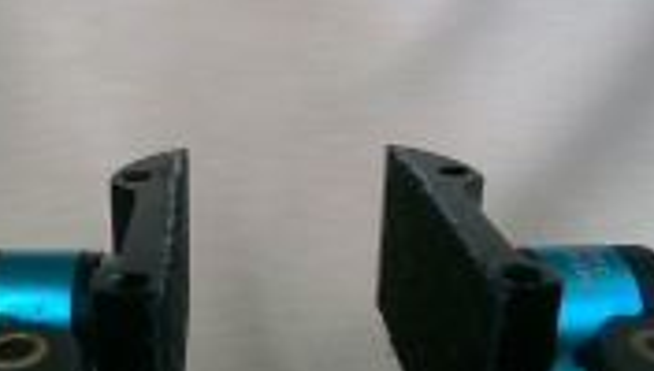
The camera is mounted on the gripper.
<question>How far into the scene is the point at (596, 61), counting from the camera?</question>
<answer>18.7cm</answer>
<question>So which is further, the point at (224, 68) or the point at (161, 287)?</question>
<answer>the point at (224, 68)</answer>
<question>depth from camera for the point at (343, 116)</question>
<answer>17.0cm</answer>
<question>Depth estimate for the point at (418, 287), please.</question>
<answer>9.6cm</answer>
